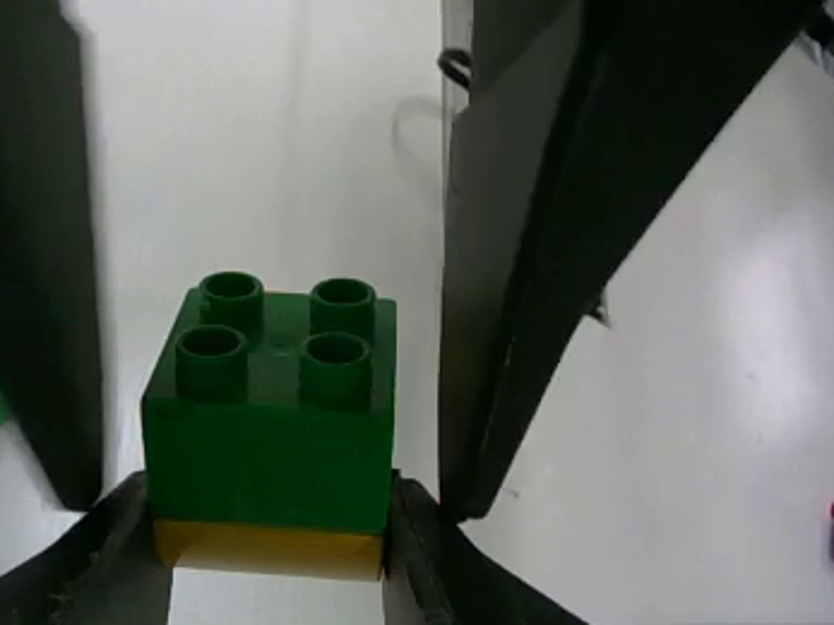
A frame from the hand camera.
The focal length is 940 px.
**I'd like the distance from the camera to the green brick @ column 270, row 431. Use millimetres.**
117 millimetres or so.

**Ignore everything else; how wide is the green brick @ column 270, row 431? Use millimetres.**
Somewhere near 30 millimetres.

